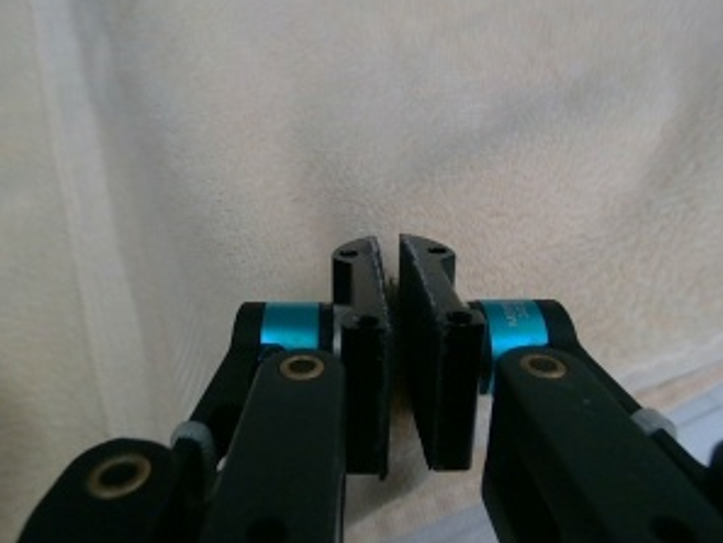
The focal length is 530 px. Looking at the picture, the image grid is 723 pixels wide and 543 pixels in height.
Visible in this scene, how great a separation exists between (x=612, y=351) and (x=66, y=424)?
5.92 inches

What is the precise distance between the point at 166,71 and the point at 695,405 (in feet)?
0.697

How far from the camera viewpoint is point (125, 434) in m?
0.137

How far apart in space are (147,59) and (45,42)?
4.8 cm

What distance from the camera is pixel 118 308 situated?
155 millimetres

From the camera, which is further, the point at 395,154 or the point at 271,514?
the point at 395,154

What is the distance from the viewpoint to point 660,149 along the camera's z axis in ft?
0.629

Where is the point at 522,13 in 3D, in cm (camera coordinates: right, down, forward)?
(6.9, -11.2, 23.0)

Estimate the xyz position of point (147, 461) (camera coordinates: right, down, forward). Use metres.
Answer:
(-0.023, 0.020, 0.056)

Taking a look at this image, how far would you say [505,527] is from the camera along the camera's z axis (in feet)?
0.243

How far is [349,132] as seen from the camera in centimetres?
19.0

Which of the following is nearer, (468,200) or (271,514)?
(271,514)

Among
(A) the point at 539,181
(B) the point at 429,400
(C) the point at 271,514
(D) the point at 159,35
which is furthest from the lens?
(D) the point at 159,35

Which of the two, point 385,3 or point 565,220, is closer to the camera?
point 565,220

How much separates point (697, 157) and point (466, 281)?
101 millimetres

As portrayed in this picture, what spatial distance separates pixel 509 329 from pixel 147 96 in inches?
6.82

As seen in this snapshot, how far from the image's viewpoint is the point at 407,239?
13.2 centimetres

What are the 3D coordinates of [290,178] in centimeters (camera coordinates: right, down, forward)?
(-2.4, -3.2, 18.0)

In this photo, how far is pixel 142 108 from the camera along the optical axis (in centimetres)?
19.6

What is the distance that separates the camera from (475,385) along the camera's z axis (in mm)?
85

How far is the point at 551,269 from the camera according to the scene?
0.539ft

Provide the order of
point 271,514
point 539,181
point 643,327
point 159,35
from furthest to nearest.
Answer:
point 159,35
point 539,181
point 643,327
point 271,514

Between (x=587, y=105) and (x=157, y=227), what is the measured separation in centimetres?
16.2
